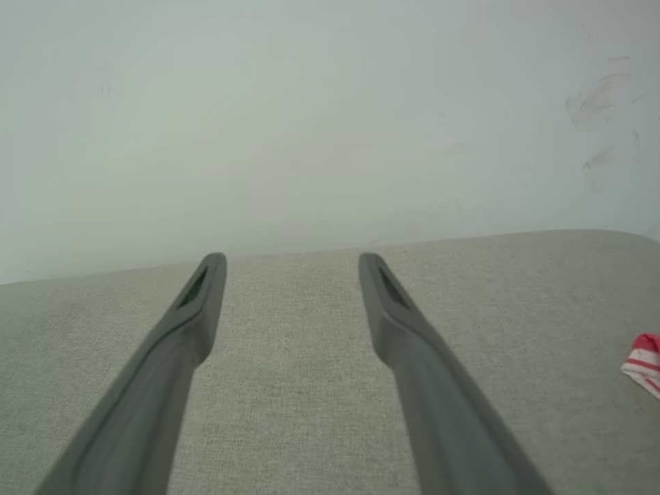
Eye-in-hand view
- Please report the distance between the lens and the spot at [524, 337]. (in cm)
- roughly 28.0 centimeters
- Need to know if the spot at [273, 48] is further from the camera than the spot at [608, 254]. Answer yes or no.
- yes
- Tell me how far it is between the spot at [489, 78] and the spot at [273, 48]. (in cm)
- roughly 31.4 centimeters
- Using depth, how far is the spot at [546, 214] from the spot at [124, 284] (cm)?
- roughly 67.4 centimeters
